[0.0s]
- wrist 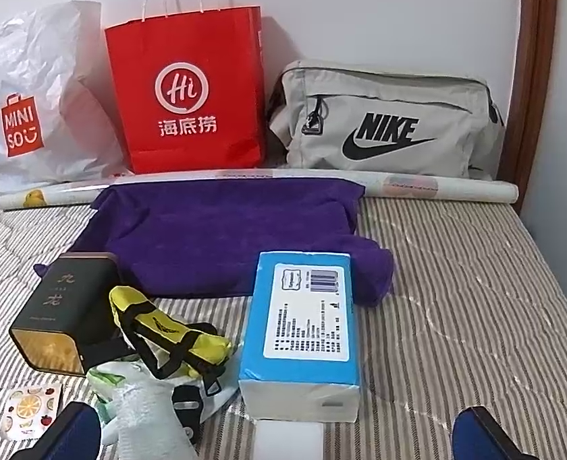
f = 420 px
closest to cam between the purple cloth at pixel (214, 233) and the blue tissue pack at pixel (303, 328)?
The blue tissue pack is nearer the lens.

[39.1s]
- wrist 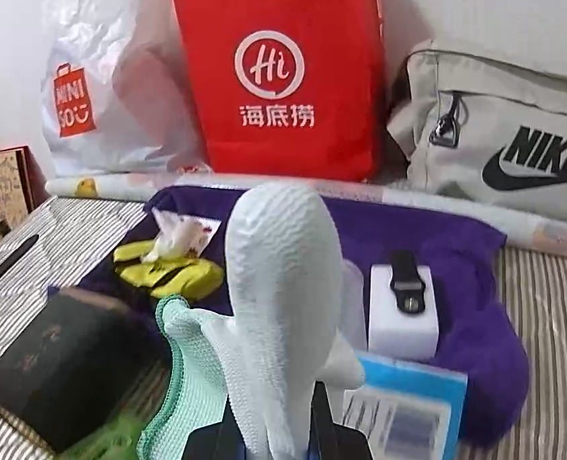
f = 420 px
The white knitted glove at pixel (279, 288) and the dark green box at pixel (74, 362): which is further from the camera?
The dark green box is deeper.

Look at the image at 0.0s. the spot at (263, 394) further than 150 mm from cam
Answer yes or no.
yes

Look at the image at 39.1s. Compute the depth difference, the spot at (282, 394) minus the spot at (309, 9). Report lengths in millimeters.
Something like -311 mm.

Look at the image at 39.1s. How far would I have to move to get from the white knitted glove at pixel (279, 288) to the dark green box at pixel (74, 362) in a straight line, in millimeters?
Around 224 mm.

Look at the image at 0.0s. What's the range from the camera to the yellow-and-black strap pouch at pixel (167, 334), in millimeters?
Approximately 308 mm.

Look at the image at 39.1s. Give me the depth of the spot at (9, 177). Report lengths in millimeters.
I'd estimate 838 mm.

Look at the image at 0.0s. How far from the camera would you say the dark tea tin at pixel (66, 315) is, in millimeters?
Estimated at 332 mm.

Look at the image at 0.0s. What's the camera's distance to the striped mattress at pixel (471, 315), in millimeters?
Around 411 mm.

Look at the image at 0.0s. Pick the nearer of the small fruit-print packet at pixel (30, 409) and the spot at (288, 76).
Looks like the small fruit-print packet at pixel (30, 409).

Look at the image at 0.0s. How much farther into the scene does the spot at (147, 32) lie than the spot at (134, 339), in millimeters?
The spot at (147, 32) is 264 mm farther back.

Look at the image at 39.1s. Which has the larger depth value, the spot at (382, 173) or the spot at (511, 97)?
The spot at (382, 173), I'd say.

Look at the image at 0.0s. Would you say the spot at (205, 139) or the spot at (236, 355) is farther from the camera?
The spot at (205, 139), by depth.

